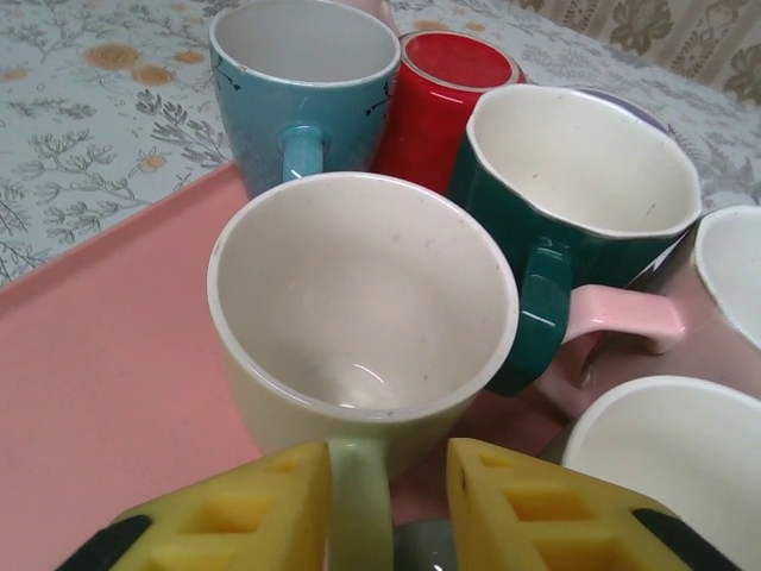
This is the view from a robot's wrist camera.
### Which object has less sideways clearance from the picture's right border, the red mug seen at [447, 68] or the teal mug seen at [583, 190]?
the teal mug

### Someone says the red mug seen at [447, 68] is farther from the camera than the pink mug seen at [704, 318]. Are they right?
yes

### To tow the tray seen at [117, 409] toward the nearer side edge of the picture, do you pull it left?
yes

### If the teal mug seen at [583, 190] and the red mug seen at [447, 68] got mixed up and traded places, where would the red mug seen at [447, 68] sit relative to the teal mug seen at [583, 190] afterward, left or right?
right

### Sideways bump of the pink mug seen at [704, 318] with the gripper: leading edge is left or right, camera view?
right

